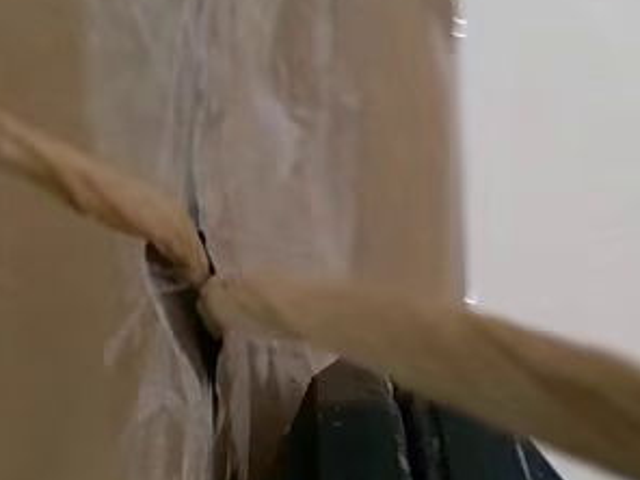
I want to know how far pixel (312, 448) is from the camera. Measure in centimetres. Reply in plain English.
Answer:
Pixel (312, 448) appears at a camera distance of 7.1 centimetres.
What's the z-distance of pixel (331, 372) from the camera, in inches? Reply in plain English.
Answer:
The range from the camera to pixel (331, 372) is 3.0 inches.
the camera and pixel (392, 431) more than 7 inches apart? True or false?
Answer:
False.
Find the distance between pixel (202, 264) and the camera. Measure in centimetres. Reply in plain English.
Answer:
Along the camera's viewing axis, pixel (202, 264) is 9.2 centimetres out.
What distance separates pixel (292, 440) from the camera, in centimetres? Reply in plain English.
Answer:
From where the picture was taken, pixel (292, 440) is about 7.4 centimetres away.
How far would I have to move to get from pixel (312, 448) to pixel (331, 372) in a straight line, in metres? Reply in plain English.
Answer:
distance from pixel (312, 448) to pixel (331, 372) is roughly 0.008 metres
